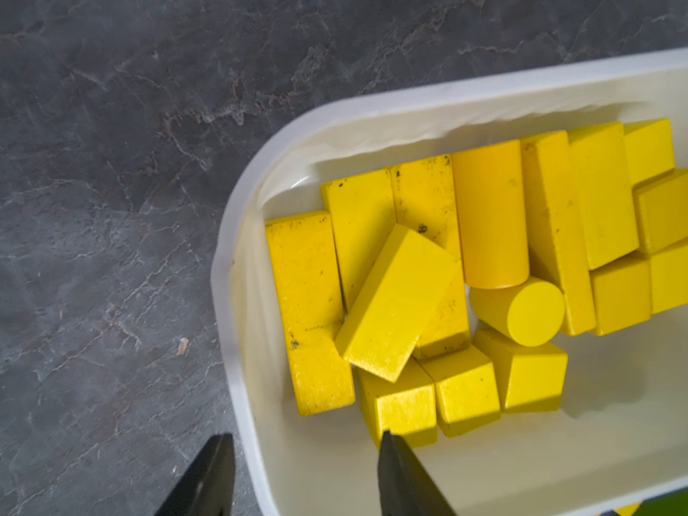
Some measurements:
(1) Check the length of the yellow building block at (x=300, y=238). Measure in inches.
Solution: 3.5 inches
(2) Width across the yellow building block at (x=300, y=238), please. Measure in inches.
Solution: 1.1 inches
